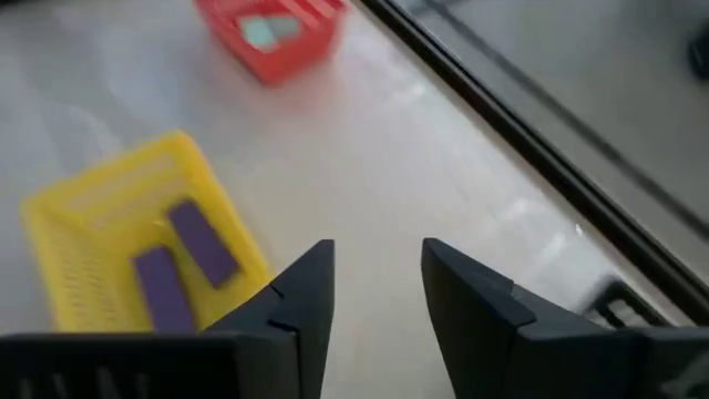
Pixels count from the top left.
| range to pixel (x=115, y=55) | 38.0 cm |
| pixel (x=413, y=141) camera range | 35.3 cm |
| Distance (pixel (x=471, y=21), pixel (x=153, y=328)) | 203.5 cm |
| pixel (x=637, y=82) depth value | 174.5 cm |
